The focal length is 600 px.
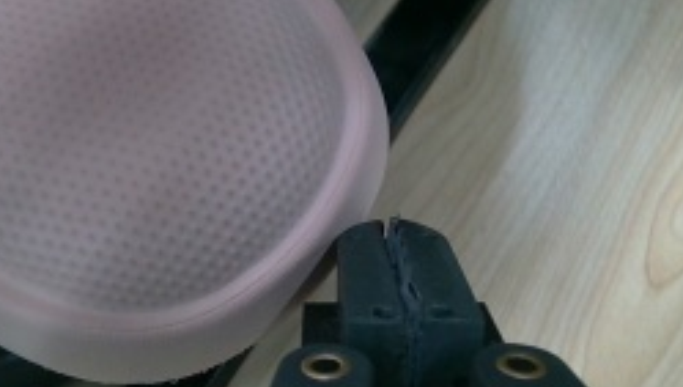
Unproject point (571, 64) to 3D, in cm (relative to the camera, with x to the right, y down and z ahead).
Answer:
(9.0, -5.0, 24.0)

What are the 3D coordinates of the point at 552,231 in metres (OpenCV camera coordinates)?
(0.075, 0.014, 0.214)

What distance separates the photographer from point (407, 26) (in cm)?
24.6

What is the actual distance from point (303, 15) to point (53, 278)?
0.080 m

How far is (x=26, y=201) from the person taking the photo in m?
0.092

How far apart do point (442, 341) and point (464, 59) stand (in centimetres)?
18.8

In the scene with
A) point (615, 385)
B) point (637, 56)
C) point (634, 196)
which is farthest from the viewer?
point (637, 56)

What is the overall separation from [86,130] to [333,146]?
4.6 cm

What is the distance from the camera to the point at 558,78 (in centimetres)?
23.8

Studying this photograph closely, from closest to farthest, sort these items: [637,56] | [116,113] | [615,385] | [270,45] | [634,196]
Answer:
[116,113] → [270,45] → [615,385] → [634,196] → [637,56]

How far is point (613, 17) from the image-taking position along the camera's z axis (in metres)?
0.245

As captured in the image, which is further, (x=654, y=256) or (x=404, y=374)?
(x=654, y=256)

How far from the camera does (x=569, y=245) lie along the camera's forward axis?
0.211 metres

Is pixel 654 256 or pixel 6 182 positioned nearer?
pixel 6 182

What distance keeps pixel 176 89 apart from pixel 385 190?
129 millimetres

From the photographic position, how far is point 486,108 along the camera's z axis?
0.238 meters

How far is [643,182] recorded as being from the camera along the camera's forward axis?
0.216 metres

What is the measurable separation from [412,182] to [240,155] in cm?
12.8

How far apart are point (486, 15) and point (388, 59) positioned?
0.161ft

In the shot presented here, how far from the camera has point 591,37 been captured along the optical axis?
9.59 inches

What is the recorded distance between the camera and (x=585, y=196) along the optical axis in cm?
21.7

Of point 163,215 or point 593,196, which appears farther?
point 593,196

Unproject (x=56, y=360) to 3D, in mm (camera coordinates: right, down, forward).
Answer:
(-44, 26, 89)
